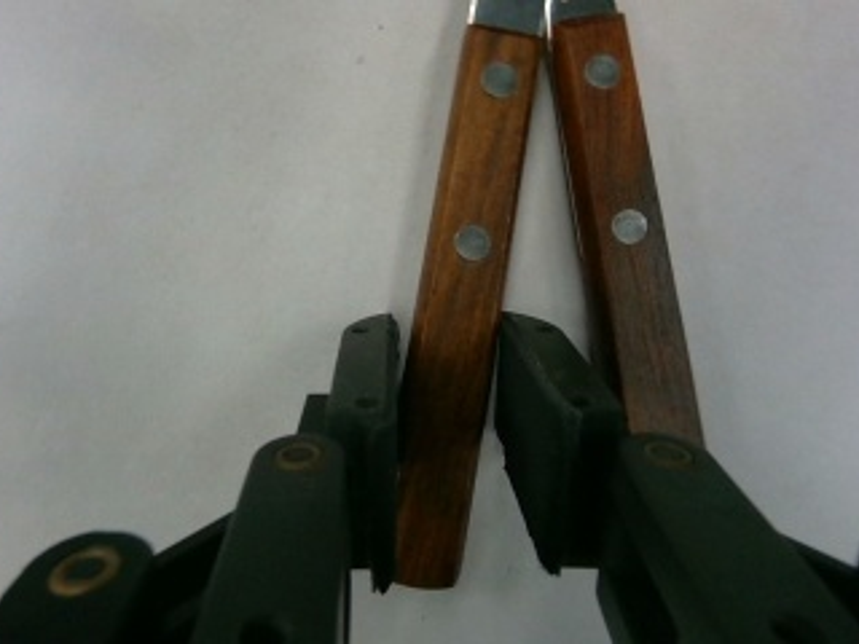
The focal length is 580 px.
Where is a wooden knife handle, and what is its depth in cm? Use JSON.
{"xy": [449, 368], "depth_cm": 9.0}
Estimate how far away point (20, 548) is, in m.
0.11
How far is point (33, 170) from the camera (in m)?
0.11
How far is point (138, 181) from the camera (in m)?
0.11
